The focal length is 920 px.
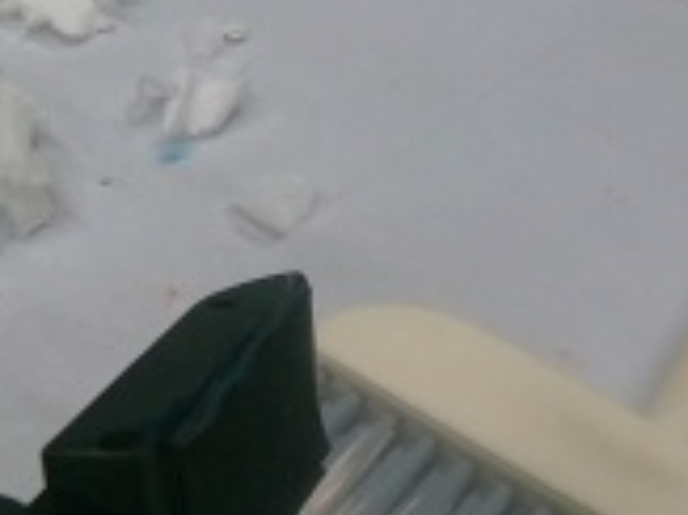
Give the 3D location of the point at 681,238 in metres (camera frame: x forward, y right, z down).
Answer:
(0.287, 0.110, -0.007)

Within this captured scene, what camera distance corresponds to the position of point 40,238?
25.9cm

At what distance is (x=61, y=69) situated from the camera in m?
0.321

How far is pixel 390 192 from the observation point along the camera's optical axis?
289mm

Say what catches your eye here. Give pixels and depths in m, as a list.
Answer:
- brush (618, 496): 0.181 m

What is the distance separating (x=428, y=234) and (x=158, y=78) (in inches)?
4.28

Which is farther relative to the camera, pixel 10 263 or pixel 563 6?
pixel 563 6

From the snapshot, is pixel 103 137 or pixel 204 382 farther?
pixel 103 137

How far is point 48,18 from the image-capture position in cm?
33.8

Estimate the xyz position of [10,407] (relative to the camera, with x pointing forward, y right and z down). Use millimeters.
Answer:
(217, -69, 33)

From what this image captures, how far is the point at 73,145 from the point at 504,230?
12.7 centimetres

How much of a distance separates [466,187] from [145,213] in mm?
95

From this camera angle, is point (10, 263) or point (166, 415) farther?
point (10, 263)

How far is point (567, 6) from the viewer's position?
0.409 metres

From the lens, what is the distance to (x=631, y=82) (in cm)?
36.2

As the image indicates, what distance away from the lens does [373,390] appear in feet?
0.671

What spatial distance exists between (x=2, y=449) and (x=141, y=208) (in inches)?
3.30

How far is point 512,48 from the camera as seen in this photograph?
37.2 cm
